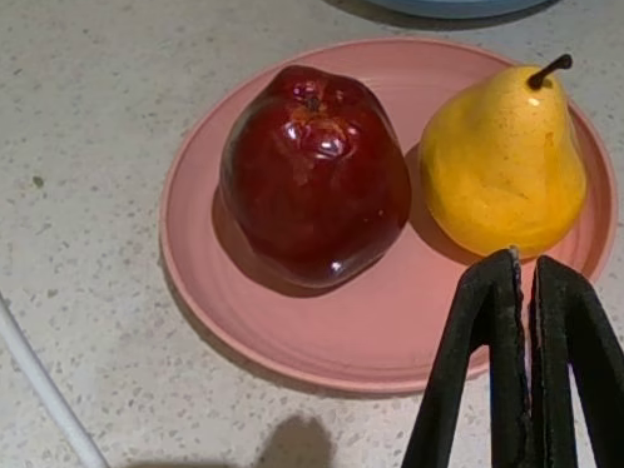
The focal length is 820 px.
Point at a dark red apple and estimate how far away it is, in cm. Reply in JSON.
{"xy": [313, 192], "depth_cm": 28.2}
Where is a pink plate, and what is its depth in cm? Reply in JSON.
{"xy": [347, 338], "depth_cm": 32.3}
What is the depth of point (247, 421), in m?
0.31
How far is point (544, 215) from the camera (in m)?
0.32
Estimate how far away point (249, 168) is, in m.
0.28
